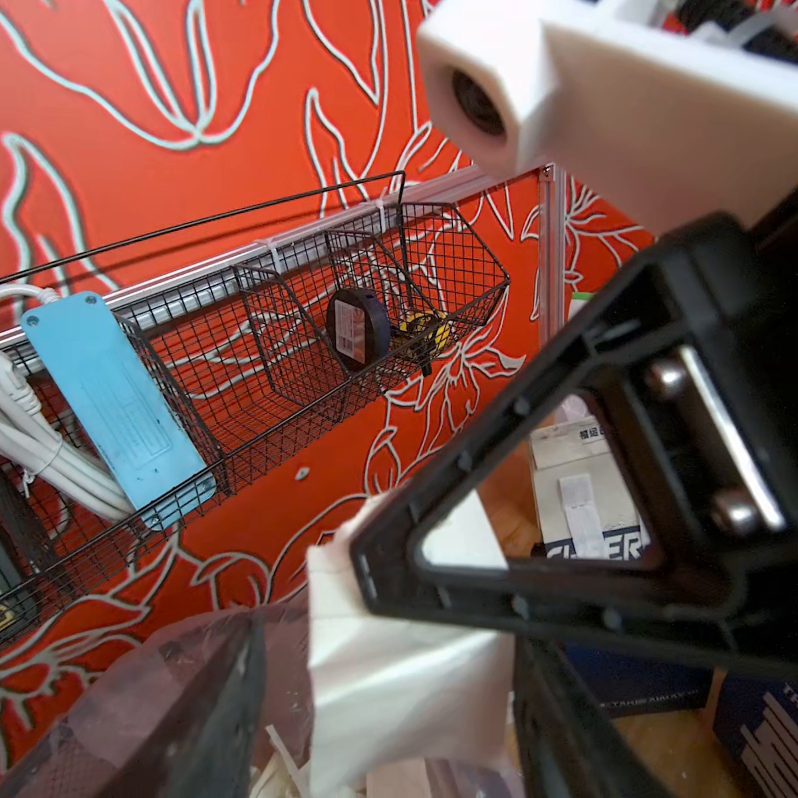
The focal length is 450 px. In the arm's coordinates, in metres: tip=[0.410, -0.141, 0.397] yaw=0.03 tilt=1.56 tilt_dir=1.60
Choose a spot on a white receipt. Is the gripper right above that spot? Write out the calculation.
White receipt: pixel (574, 486)
Spot straight below the gripper: (385, 639)
Gap right in the image ≈ 0.118 m
Gap up in the image ≈ 0.224 m
Image right, in the arm's axes = (cos(yaw), sin(yaw)) = (cos(0.03), sin(0.03)) = (1.000, 0.030)
Image up, in the arm's axes = (-sin(yaw), cos(yaw)) = (-0.030, 1.000)
Move = gap right × image right + gap up × image up = 0.118 × (1.000, 0.030) + 0.224 × (-0.030, 1.000) = (0.111, 0.228) m
Goal = tip + move = (0.410, -0.141) + (0.111, 0.228) = (0.521, 0.087) m
Distance to move = √(0.111² + 0.228²) = 0.254 m
Lined up (within 0.02 m)? 0.254 ≥ 0.02, so no
